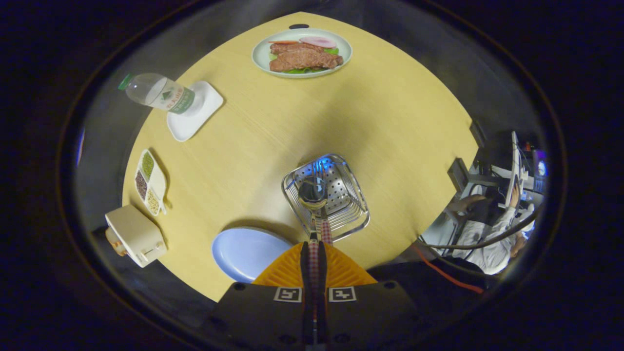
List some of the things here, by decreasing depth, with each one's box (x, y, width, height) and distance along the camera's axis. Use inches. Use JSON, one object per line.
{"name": "blue plate", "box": [212, 227, 80, 56], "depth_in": 11.0}
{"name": "metal wire basket", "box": [282, 154, 88, 88], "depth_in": 10.8}

